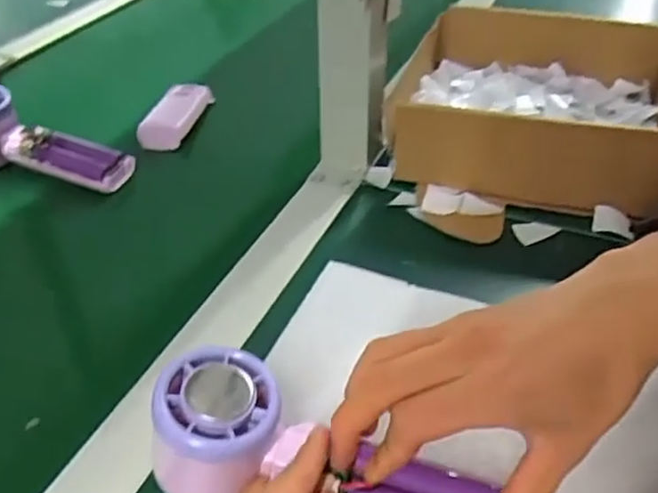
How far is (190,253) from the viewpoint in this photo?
90.9 centimetres

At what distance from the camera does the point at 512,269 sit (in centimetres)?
45.9

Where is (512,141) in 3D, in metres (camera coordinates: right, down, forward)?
(0.127, -0.073, 0.473)

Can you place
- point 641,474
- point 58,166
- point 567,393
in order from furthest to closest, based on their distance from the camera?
point 58,166 → point 641,474 → point 567,393

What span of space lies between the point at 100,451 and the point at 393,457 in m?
0.159

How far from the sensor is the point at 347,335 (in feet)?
1.323

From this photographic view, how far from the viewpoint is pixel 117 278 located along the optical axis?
33.49 inches

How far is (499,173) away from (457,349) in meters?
0.240

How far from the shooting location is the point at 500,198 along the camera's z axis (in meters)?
0.506

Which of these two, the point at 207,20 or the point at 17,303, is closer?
the point at 17,303

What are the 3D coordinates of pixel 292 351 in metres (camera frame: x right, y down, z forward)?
(-0.022, 0.062, 0.394)

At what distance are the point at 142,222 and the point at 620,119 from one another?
0.565 m

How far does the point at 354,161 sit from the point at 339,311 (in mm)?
170

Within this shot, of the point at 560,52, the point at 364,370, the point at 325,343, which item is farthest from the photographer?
the point at 560,52

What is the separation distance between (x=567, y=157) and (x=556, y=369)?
24.5 centimetres

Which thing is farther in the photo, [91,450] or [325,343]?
[325,343]

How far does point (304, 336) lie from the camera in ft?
1.315

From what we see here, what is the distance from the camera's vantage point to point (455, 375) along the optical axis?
10.88 inches

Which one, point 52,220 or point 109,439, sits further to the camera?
point 52,220

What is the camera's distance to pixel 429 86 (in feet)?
1.914

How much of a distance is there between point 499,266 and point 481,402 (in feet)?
0.681

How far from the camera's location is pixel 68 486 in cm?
32.8

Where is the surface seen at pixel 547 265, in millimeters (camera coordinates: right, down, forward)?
(147, 13, 461)
